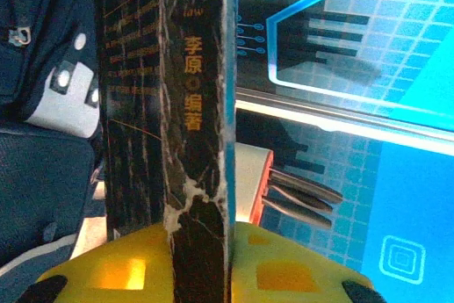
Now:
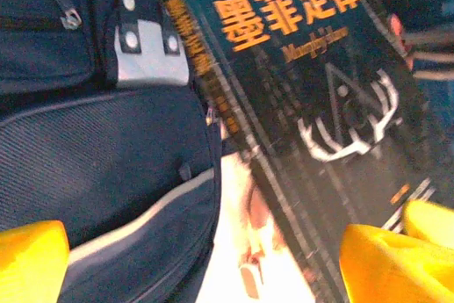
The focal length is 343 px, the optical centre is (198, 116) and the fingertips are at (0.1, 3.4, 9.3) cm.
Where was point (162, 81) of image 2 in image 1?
[69, 128]
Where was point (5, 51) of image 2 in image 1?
out of view
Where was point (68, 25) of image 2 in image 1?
[12, 40]
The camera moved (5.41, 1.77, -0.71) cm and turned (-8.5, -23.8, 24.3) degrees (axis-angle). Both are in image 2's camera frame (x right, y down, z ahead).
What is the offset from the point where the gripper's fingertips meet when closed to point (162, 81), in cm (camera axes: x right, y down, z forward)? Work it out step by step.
Same point in image 1: (69, 128)
Lens distortion: small
With the camera's turn undone = (69, 128) rotated by (8.5, 23.8, -24.3) degrees = (218, 98)
Disparity in x = 218 - 162 = 56 px
Pixels from centre = 218 - 198 = 20 px
Depth = (focal length · move right - pixels from centre · move ahead) / disparity = (343 · 5.41 - 20 · (-0.71)) / 56 = (1855.63 - (-14.2)) / 56 = 1869.83 / 56 = 33.4 cm
Right of the camera = (x - centre x) · depth / focal length = (162 - 198) · 33.4 / 343 = -3.5 cm
Down from the camera = (y - centre y) · depth / focal length = (81 - 116) · 33.4 / 343 = -3.4 cm
Offset = (right, down, depth) - fingertips = (-3.5, -3.4, 33.4) - (0.1, 3.4, 9.3) = (-3.6, -6.8, 24.1) cm
If I closed now, would that point be between the fingertips? no
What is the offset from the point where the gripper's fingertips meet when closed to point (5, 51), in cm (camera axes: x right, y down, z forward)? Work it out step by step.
Same point in image 1: out of view, so can't triangulate
Depth ≈ 20.6 cm
Right of the camera = (x - centre x) · depth / focal length = (5 - 198) · 20.6 / 343 = -11.6 cm
Down from the camera = (y - centre y) · depth / focal length = (51 - 116) · 20.6 / 343 = -3.9 cm
Offset = (right, down, depth) - fingertips = (-11.6, -3.9, 20.6) - (0.1, 3.4, 9.3) = (-11.7, -7.3, 11.3) cm
If I closed now, would that point be between the fingertips? no
